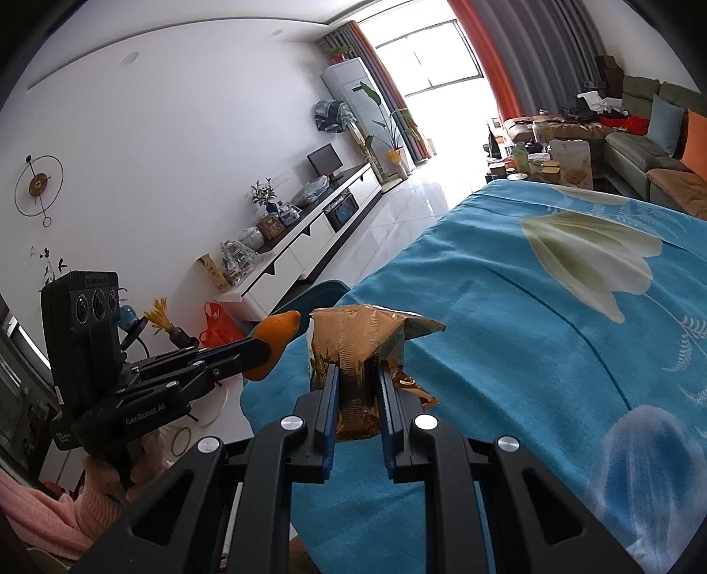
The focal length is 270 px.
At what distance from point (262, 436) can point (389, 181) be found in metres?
3.279

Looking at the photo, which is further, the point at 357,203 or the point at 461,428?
the point at 357,203

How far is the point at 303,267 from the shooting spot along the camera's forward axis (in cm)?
191.8

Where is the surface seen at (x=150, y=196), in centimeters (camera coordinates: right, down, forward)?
(-134.7, -72.0, 129.4)

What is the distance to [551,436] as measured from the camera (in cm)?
10.2

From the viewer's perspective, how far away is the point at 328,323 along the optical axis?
0.137 m

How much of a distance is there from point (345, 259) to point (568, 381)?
2.003 m

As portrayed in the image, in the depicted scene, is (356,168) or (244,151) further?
(356,168)

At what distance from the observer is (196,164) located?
1526 millimetres

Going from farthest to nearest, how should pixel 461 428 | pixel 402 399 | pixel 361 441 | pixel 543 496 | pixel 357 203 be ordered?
pixel 357 203, pixel 361 441, pixel 461 428, pixel 402 399, pixel 543 496

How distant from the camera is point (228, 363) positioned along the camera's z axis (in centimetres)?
16.0

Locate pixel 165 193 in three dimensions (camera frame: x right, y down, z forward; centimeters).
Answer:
(-127.8, -75.5, 137.8)

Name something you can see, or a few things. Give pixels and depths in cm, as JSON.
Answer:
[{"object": "crumpled gold-brown wrapper", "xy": [358, 345], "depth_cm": 11.9}]

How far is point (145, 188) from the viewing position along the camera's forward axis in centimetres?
125.6

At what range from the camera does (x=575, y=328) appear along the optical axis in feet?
0.445

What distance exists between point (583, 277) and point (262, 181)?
7.310 feet

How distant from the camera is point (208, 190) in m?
1.626

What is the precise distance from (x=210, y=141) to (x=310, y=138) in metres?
1.154
